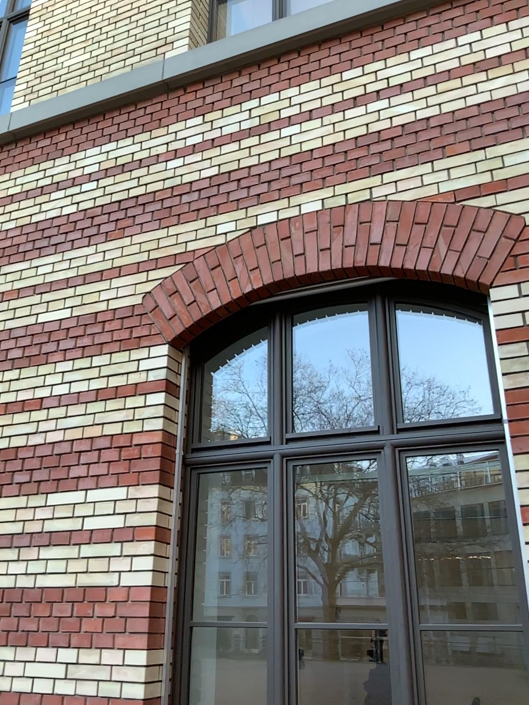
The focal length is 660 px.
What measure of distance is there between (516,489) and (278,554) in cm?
115

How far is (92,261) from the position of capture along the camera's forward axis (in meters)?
4.11

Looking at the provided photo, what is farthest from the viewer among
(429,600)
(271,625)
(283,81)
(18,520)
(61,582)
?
(283,81)

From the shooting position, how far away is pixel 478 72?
11.4ft

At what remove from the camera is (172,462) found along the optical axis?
348 centimetres

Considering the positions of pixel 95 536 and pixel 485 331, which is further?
pixel 95 536

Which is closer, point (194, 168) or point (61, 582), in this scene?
point (61, 582)

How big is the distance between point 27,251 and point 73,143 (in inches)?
33.4

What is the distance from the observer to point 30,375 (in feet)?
13.0

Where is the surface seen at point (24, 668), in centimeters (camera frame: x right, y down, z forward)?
(-120, 158, 327)

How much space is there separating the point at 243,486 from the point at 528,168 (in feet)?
9.20

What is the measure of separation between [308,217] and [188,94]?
1431mm

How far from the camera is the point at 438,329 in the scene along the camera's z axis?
4.00m

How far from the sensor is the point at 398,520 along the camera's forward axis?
3072 mm

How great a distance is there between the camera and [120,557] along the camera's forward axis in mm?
3279

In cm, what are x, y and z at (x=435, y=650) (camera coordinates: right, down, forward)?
(74, 129, 284)

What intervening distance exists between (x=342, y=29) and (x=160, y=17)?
4.84 feet

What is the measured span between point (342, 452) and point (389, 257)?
101 centimetres

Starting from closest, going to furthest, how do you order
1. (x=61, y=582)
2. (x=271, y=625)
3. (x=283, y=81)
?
1. (x=271, y=625)
2. (x=61, y=582)
3. (x=283, y=81)

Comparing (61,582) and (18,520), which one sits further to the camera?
(18,520)

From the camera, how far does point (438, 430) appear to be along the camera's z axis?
10.2 feet

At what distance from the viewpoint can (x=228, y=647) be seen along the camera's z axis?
448 cm

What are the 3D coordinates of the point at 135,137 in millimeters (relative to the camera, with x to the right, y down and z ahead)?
(-860, -1436, 4373)
